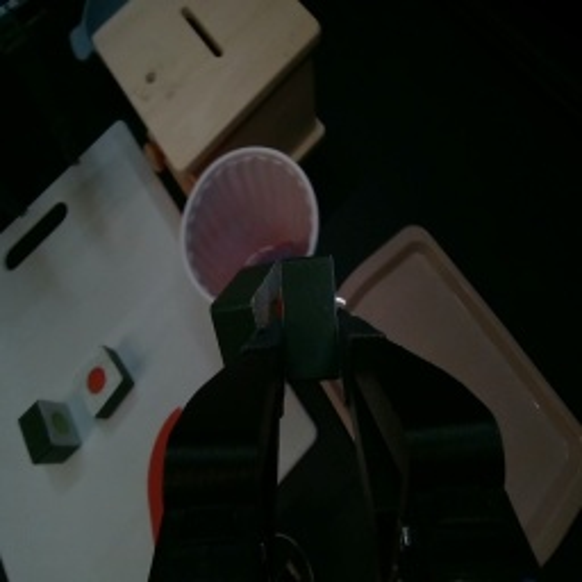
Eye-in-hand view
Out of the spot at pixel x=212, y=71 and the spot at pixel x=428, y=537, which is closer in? The spot at pixel x=428, y=537
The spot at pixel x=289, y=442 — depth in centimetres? Roughly 30.7cm
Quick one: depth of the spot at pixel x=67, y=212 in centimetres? Roughly 39.6cm
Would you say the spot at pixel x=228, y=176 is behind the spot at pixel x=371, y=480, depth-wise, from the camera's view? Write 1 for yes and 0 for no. 1
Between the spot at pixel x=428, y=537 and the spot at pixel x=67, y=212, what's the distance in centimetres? Roughly 44.4cm
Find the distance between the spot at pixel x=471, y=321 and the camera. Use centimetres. Roughly 31.4cm
